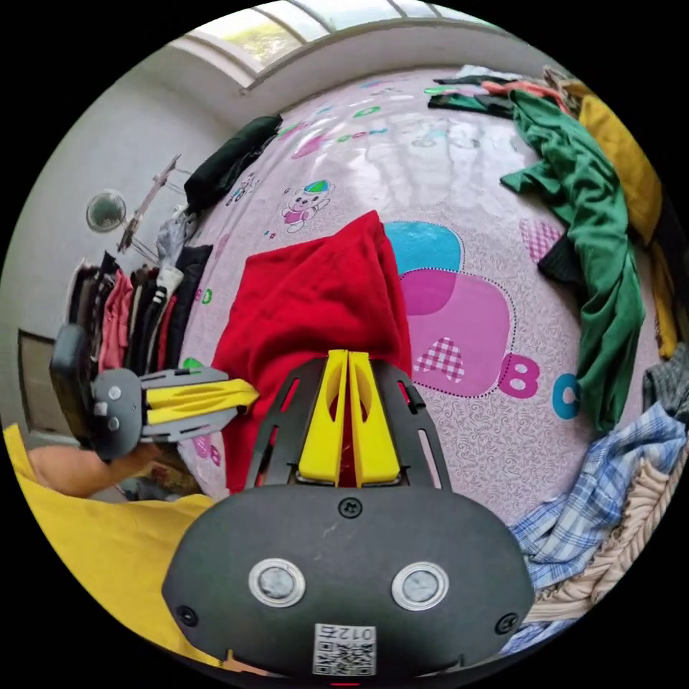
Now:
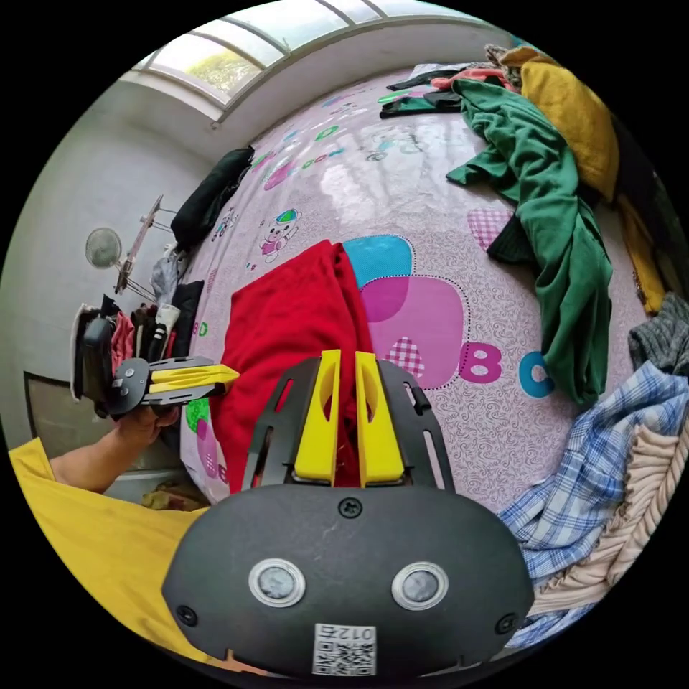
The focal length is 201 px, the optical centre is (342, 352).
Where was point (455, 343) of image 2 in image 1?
[498, 352]
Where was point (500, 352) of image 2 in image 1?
[539, 369]
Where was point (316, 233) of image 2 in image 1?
[351, 209]
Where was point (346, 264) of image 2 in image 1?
[386, 247]
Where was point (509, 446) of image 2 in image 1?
[532, 463]
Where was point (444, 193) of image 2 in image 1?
[496, 195]
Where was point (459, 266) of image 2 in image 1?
[509, 273]
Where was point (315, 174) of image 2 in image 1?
[352, 149]
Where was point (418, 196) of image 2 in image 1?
[468, 191]
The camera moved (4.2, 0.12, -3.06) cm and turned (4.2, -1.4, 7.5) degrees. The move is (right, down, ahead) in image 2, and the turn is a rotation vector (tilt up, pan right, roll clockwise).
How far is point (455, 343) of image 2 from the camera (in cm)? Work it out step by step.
In image 1: (498, 352)
Lens distortion: too large to triangulate
Depth ≈ 19.9 cm
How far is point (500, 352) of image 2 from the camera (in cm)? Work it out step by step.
In image 1: (539, 369)
Lens distortion: too large to triangulate
Depth ≈ 17.2 cm
